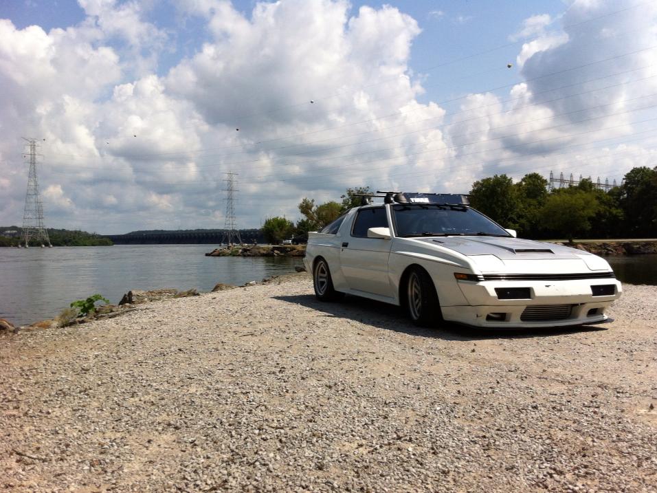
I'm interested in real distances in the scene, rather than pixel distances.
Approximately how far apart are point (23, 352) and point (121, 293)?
17.6 metres

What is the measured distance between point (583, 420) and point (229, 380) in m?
2.53

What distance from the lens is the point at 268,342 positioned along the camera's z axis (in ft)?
18.2

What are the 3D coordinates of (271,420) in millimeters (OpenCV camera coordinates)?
(-358, 1084, 3289)

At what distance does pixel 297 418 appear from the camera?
10.9 feet

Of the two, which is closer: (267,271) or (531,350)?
(531,350)

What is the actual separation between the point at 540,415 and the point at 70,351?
469cm

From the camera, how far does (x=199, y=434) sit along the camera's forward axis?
3.14 m

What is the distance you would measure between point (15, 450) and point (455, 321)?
14.5ft

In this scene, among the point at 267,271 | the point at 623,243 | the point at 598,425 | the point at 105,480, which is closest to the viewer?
the point at 105,480

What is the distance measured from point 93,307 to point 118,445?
9585 mm

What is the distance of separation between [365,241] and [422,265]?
1.55 metres

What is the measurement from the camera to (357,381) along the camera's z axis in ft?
13.3

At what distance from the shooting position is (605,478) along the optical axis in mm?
2471

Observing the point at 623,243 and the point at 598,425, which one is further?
the point at 623,243

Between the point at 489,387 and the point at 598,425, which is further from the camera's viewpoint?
the point at 489,387

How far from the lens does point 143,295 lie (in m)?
14.5

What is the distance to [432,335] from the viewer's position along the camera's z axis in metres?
5.94

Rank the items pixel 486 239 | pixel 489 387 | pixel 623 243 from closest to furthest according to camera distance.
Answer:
pixel 489 387
pixel 486 239
pixel 623 243

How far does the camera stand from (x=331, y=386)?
393cm

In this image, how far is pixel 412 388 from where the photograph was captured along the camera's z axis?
3884mm

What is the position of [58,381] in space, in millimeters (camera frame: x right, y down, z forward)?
(-2213, 1108, 4319)

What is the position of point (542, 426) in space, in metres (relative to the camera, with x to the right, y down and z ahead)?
(1.27, 1.06, 3.12)
